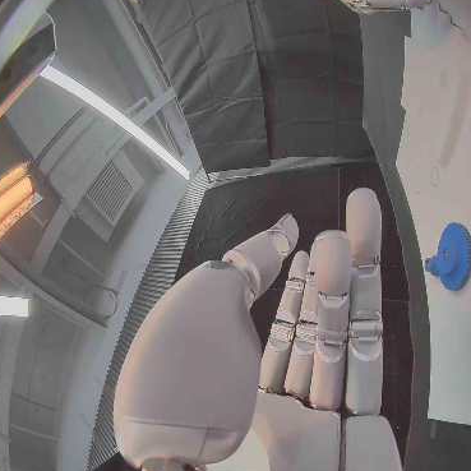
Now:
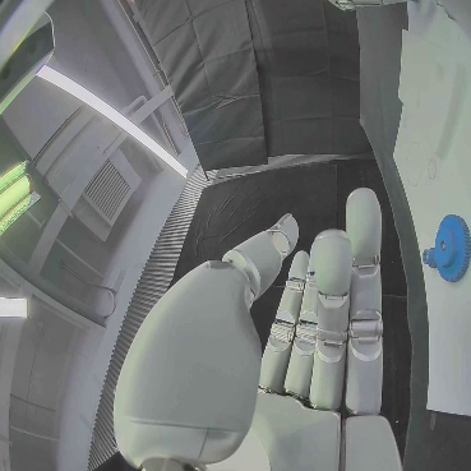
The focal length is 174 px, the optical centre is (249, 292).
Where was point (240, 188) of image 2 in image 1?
[242, 190]
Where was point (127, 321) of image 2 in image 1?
[128, 321]
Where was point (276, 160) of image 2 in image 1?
[278, 162]
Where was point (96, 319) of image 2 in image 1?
[97, 319]
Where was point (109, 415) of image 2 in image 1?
[109, 415]
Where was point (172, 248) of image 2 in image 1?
[174, 249]
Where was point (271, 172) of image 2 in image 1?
[273, 175]
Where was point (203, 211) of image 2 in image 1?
[205, 212]
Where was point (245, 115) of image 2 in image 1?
[248, 117]
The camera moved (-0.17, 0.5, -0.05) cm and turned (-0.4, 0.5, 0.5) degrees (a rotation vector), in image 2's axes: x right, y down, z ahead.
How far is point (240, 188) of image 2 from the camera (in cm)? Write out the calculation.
Match in image 1: (242, 190)
Lens distortion: too large to triangulate
Estimated depth: about 118.0 cm
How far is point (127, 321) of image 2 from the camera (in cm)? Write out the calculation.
Match in image 1: (128, 321)
Lens distortion: too large to triangulate
Estimated depth: about 114.6 cm
